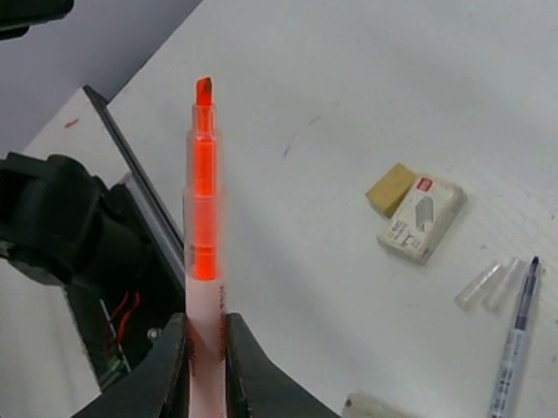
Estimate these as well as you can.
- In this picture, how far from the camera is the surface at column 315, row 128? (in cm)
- approximately 48.2 cm
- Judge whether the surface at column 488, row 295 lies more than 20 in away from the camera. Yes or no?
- no
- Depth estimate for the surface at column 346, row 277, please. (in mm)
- approximately 404 mm
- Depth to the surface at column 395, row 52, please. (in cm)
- approximately 47.3 cm
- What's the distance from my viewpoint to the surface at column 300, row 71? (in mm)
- approximately 520 mm
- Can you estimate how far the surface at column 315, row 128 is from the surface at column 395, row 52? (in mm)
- approximately 83 mm
